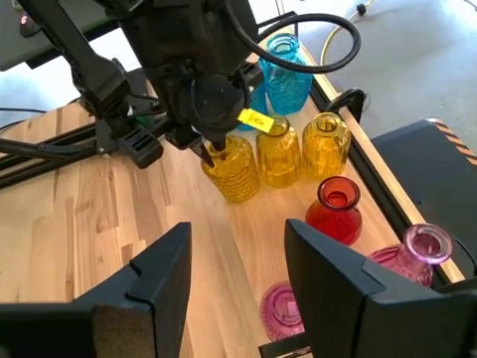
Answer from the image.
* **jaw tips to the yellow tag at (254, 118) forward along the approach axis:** 24.7 cm
